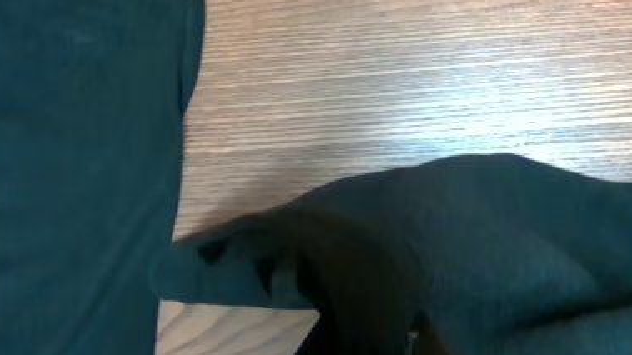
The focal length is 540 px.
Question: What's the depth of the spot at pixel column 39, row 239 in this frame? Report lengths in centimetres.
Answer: It's 34.6 cm away.

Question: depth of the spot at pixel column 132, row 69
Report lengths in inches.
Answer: 13.6 in or so.

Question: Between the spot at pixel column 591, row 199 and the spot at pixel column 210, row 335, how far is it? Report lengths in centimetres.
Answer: The distance is about 24.3 cm.

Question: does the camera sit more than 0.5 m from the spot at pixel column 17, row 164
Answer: nope

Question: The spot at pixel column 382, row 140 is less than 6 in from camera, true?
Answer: nope

